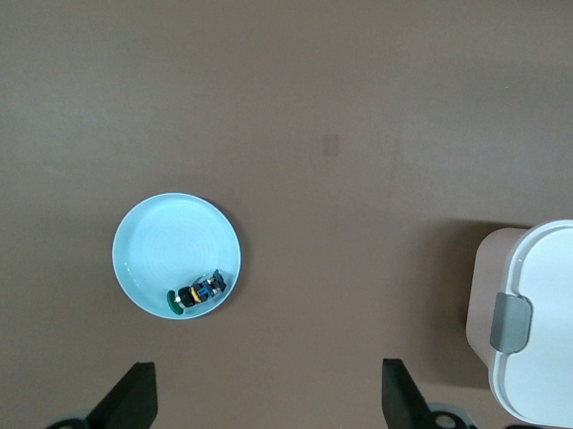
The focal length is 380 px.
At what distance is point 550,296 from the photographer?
40.6 centimetres

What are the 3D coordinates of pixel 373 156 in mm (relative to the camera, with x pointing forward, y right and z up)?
(551, 125, 83)

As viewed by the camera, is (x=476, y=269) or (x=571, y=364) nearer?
(x=571, y=364)

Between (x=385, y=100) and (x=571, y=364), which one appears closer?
(x=571, y=364)

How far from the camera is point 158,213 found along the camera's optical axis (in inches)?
22.23

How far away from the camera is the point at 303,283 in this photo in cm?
56.8

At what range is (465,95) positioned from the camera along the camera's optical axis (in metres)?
0.540

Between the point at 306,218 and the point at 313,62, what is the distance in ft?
0.726

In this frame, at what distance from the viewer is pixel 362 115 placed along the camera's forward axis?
547 mm

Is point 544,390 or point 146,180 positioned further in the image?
point 146,180

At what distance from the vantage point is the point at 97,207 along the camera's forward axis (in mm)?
569

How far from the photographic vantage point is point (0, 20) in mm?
552

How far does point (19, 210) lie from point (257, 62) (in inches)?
16.22

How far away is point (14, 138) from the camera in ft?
1.853

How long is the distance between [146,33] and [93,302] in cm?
40.2

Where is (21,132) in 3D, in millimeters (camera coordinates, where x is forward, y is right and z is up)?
(564, -384, 118)

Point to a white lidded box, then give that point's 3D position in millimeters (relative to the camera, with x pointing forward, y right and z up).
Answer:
(559, 328), at (408, 301, -126)

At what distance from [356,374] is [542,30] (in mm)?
564

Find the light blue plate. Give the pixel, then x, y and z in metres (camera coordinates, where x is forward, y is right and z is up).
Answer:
(150,242), at (0.569, -0.200, -0.042)
